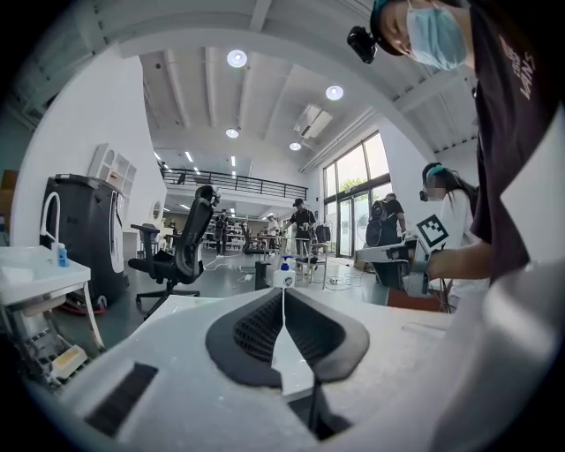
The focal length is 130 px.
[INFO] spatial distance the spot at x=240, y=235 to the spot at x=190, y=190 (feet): 10.3
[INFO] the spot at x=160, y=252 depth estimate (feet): 3.3
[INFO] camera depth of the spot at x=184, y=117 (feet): 13.9
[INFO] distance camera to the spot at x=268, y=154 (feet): 21.7
